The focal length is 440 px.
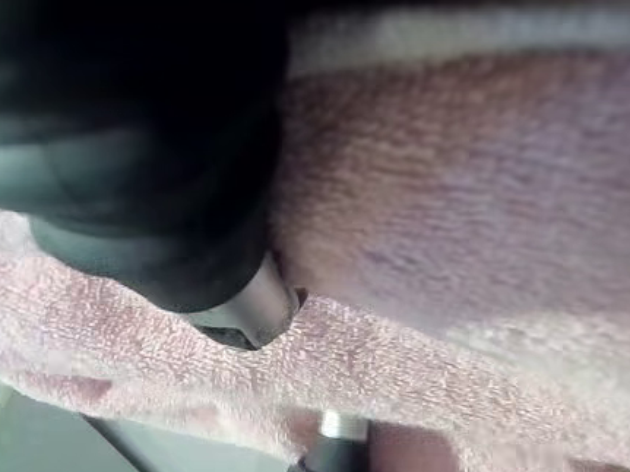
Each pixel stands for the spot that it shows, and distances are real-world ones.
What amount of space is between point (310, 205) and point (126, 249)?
0.037 m

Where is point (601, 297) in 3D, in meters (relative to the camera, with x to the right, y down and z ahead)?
(0.055, 0.012, 0.091)

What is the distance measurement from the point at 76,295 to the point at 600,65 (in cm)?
11.0

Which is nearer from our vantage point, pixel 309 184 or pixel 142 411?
pixel 309 184

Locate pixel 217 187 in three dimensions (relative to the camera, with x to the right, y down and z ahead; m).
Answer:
(-0.015, -0.007, 0.066)

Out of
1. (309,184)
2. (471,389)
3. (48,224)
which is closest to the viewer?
(48,224)

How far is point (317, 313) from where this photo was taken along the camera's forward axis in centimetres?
10.7

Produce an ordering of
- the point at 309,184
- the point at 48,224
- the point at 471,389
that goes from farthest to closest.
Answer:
the point at 471,389, the point at 309,184, the point at 48,224

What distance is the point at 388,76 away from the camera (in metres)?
0.077

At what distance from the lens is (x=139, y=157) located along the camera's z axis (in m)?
0.053

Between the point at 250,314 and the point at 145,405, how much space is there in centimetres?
7.6

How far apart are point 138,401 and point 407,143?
0.114 m

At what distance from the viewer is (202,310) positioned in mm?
86

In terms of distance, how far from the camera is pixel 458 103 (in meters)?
0.075

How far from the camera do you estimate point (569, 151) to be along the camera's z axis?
0.250 ft

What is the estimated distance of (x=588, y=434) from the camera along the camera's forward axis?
0.404ft

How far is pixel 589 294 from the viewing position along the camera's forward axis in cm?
9.1

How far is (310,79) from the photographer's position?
0.078m

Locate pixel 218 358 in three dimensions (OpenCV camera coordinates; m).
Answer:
(-0.025, 0.032, 0.109)

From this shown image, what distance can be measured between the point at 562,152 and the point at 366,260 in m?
0.036

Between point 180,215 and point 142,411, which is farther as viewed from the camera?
point 142,411

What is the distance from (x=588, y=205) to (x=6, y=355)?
0.484ft

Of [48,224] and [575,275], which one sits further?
[575,275]
